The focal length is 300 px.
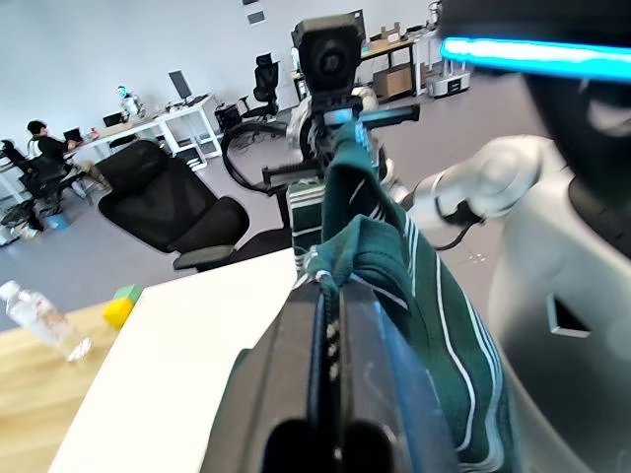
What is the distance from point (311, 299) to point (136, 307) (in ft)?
2.645

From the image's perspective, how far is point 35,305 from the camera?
1.956 ft

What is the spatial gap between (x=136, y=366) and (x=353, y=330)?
67.4 centimetres

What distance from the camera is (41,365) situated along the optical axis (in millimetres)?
656

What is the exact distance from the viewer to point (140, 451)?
1.480 feet

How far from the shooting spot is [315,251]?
0.342 ft

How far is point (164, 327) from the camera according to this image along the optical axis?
25.94 inches

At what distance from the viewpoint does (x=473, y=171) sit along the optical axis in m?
0.364

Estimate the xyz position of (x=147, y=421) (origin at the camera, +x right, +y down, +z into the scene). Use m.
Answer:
(-0.287, 0.269, 0.489)

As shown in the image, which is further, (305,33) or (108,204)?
(108,204)

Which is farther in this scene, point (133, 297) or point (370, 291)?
point (133, 297)

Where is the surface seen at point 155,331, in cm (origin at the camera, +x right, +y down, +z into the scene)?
(-36.6, 16.3, 65.4)

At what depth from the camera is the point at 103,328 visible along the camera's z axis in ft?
2.330

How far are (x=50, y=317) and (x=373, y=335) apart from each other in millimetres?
806

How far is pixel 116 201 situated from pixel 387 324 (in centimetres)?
130.0

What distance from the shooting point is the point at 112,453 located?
0.458 m

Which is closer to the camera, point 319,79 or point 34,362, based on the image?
point 319,79
